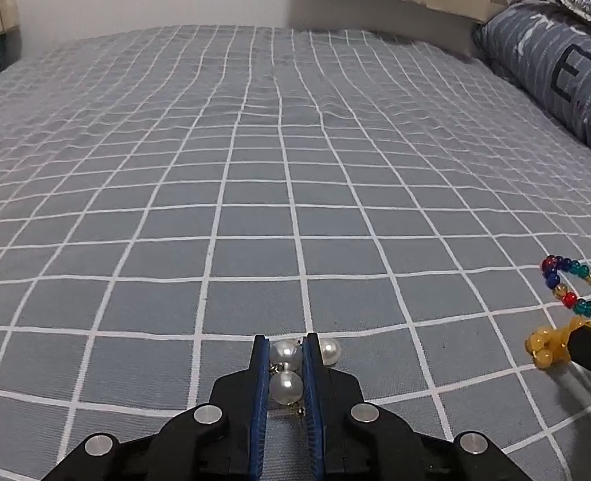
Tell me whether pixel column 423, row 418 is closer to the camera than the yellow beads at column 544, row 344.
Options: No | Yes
Yes
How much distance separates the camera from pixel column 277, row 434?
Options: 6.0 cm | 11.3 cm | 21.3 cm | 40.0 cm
11.3 cm
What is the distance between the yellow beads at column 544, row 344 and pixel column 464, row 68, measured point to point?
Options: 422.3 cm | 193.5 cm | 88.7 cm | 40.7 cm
88.7 cm
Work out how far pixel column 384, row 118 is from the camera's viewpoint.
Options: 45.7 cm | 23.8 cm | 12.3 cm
45.7 cm
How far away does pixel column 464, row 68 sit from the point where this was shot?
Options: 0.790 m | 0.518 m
0.790 m
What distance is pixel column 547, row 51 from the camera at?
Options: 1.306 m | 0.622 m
0.622 m
